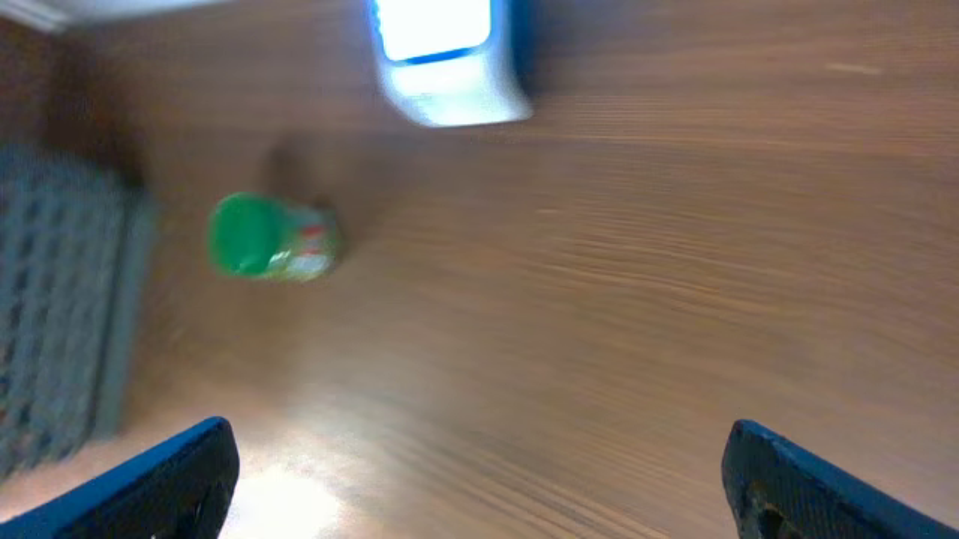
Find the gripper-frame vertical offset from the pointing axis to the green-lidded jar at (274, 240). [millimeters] 69 down
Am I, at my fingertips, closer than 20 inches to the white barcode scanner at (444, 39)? yes
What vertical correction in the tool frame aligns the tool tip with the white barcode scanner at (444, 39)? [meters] 0.076 up
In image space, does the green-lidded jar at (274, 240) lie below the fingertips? no
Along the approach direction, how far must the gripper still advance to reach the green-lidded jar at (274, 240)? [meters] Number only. 0.287
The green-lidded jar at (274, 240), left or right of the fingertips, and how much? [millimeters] 161 left
